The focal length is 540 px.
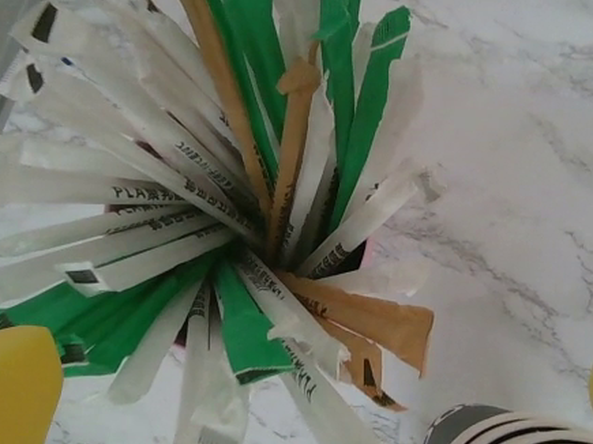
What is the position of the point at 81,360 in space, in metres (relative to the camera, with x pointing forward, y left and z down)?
(0.143, 0.056, 0.036)

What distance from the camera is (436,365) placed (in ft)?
1.103

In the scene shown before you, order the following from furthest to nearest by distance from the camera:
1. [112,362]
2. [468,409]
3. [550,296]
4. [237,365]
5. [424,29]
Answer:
[424,29]
[550,296]
[468,409]
[112,362]
[237,365]

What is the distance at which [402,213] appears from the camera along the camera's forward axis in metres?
0.353

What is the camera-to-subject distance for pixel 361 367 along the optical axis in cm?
13.6

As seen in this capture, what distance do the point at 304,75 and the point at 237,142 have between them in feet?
0.206

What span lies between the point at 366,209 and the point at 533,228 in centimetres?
22.5

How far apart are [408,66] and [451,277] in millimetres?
231

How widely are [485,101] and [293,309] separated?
0.258 meters

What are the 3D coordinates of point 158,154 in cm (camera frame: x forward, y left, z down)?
(20.4, 5.2, -2.6)

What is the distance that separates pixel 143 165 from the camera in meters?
0.195

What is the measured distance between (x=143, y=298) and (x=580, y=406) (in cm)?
27.9

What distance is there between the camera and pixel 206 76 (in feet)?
0.602

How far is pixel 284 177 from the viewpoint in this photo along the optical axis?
192 mm

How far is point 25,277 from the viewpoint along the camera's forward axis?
0.152 m

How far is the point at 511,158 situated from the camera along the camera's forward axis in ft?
1.159

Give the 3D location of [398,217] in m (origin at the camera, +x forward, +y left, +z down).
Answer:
(0.353, -0.068, -0.003)

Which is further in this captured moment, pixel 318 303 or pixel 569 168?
pixel 569 168

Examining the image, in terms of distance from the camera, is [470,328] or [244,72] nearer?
[244,72]

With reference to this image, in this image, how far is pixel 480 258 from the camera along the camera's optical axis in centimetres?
34.5

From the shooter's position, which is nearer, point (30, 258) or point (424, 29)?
point (30, 258)

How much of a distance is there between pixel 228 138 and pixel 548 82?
25.6 centimetres

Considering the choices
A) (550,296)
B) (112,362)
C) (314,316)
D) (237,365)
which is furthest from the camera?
(550,296)
